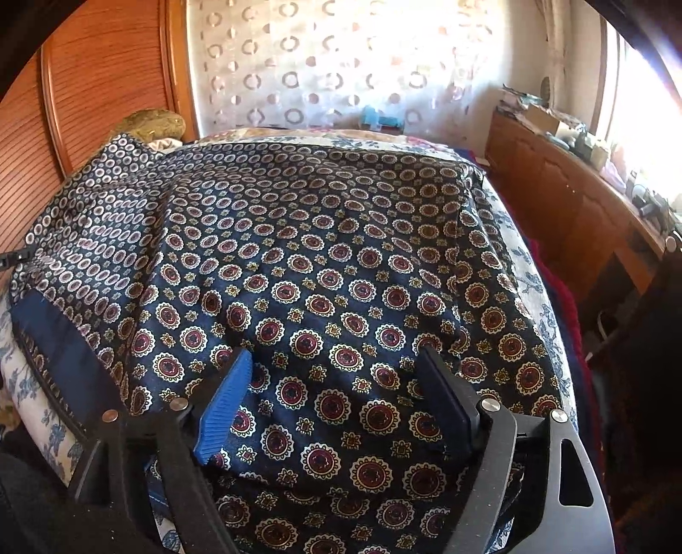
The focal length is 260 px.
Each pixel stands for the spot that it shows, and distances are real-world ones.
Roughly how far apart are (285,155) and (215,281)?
0.617 feet

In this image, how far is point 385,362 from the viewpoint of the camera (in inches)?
4.48

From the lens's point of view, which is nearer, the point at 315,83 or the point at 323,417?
the point at 323,417

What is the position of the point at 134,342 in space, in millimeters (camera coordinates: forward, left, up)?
(97, 96, -29)

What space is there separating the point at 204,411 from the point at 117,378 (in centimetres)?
8.0

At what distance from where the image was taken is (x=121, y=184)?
26.2cm

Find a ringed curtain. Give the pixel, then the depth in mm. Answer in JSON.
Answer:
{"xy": [324, 64], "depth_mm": 1443}

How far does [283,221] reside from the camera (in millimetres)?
184

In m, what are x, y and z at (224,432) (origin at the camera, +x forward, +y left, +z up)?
(0.074, 0.038, -0.052)

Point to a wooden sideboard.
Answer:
(567,205)

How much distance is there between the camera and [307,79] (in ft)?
5.058

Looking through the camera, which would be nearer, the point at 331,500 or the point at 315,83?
the point at 331,500

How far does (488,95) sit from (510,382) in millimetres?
2236

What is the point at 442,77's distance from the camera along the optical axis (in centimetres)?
135.4

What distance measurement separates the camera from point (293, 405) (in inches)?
3.94

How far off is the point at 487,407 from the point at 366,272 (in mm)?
101

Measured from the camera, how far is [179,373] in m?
0.097

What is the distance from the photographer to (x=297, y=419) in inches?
3.78

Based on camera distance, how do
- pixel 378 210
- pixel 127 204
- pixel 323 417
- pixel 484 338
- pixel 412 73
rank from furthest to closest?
pixel 412 73 > pixel 127 204 > pixel 378 210 > pixel 484 338 > pixel 323 417
